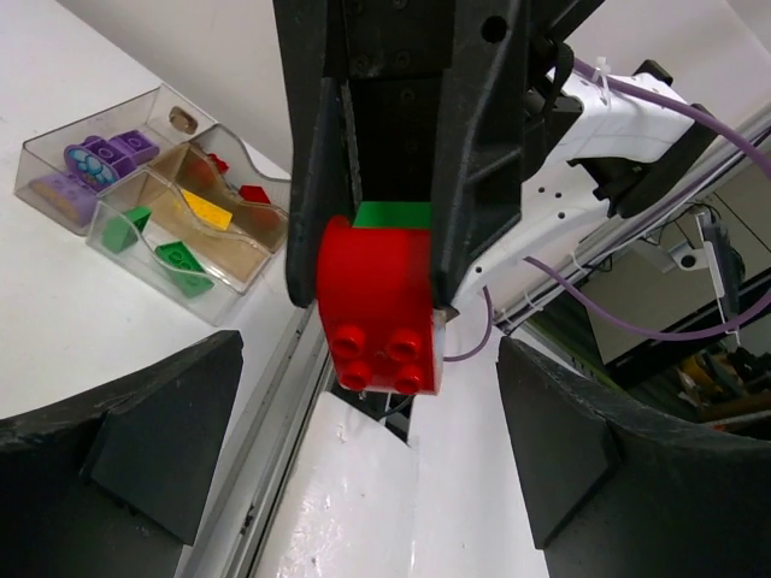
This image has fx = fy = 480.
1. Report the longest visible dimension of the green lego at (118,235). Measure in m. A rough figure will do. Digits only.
0.05
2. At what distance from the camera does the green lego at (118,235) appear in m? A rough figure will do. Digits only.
0.45
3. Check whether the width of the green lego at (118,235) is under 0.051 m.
Yes
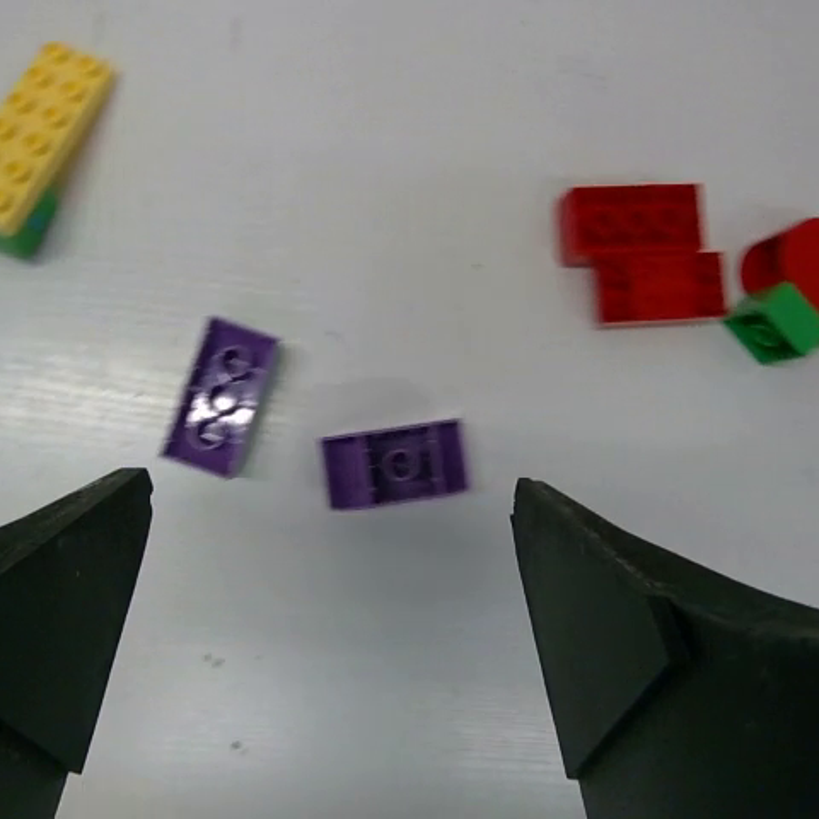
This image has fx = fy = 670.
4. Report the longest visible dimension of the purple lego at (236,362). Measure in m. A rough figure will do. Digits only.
0.06
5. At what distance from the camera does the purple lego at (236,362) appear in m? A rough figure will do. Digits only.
0.28
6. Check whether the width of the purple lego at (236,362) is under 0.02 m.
No
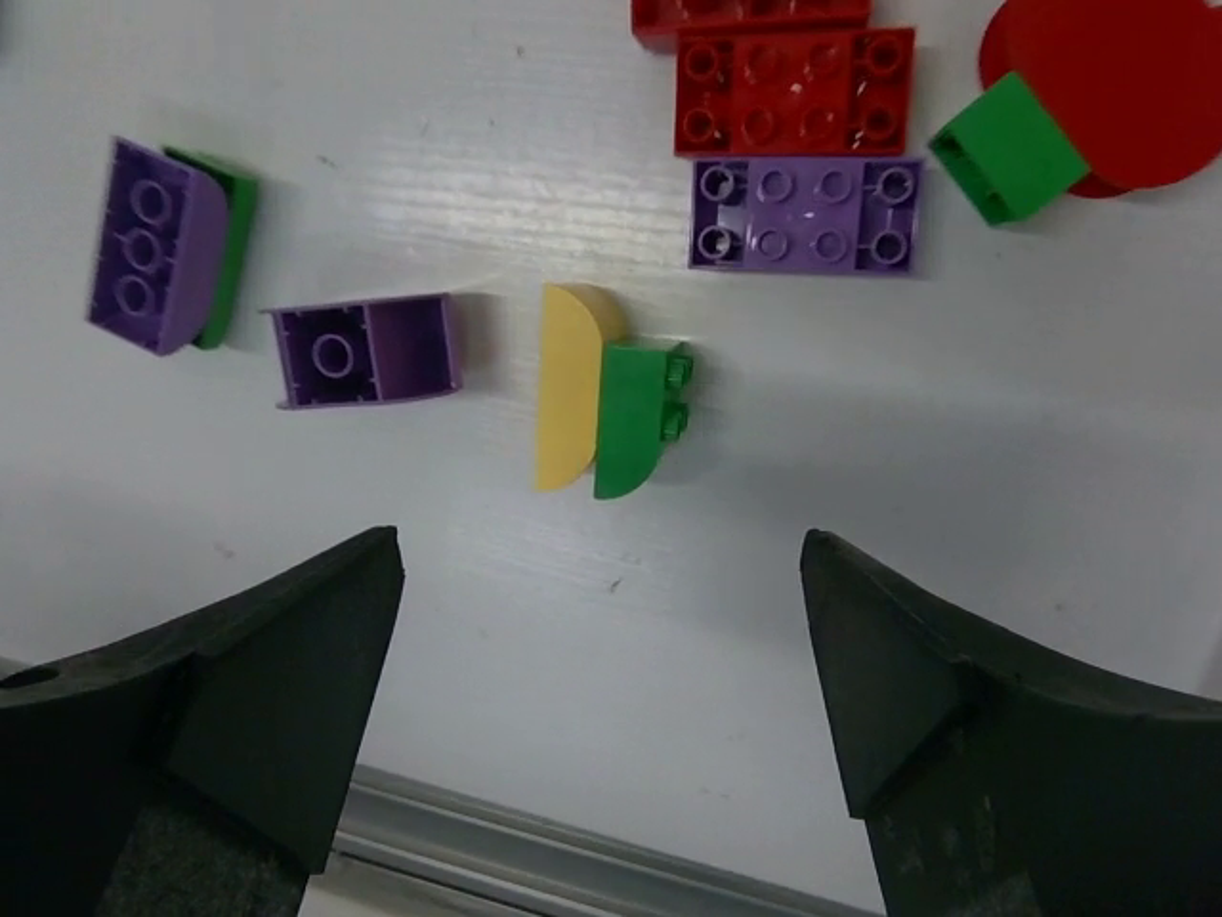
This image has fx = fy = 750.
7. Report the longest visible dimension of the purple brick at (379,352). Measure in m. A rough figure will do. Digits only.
0.05
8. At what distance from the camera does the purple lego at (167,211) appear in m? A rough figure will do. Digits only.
0.24
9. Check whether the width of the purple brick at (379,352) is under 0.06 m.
Yes
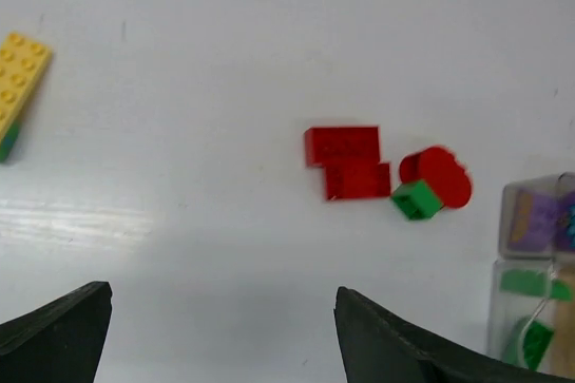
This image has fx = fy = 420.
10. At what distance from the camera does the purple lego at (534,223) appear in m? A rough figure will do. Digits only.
0.40
